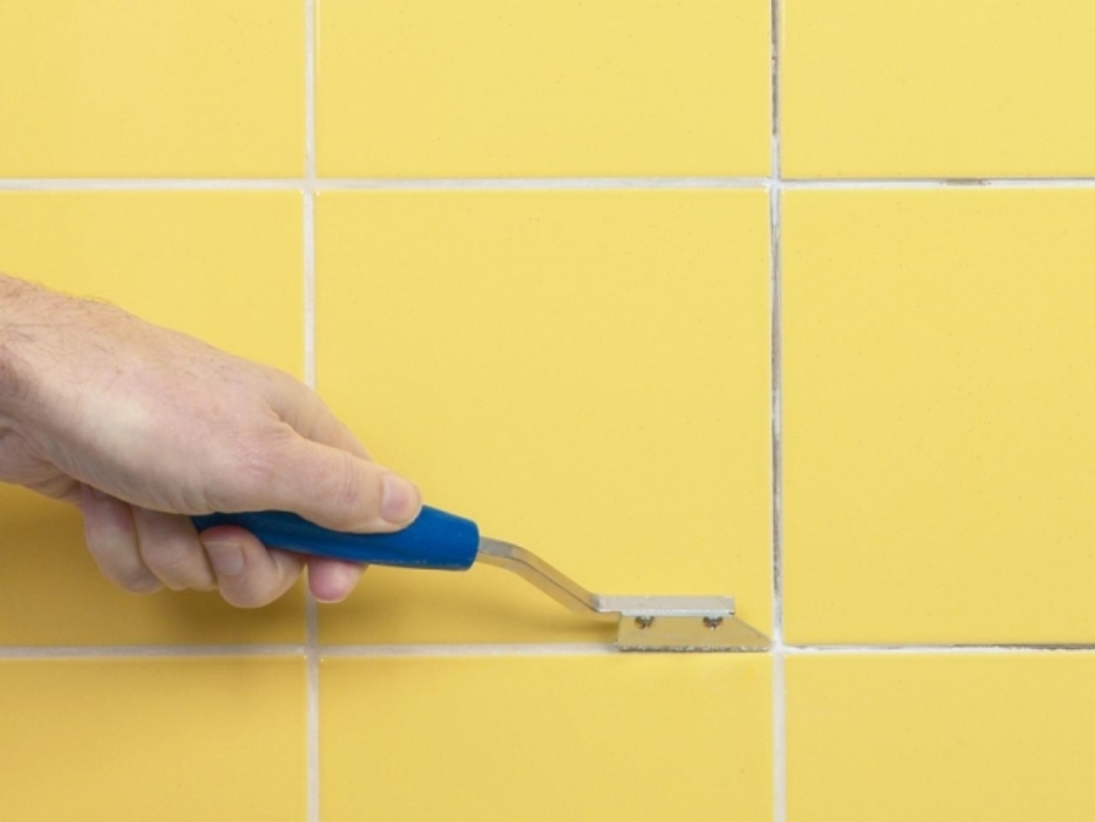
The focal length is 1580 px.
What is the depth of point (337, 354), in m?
0.547
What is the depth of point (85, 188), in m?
0.548
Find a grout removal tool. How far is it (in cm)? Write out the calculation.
Location: (467, 547)
Endpoints: (198, 517), (765, 636)
Size in pixels = sqrt((765 - 198)^2 + (636 - 517)^2) = 579 px
Physical size: about 19.2 cm
Depth = focal length * physical size / size in pixels = 1580 * 19.2 / 579 = 52.4 cm
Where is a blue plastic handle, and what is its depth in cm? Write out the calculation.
Location: (365, 548)
Endpoints: (196, 525), (478, 548)
Size in pixels = sqrt((478 - 196)^2 + (548 - 525)^2) = 283 px
Physical size: about 9.0 cm
Depth = focal length * physical size / size in pixels = 1580 * 9.0 / 283 = 50.2 cm
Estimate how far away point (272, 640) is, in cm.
54.8
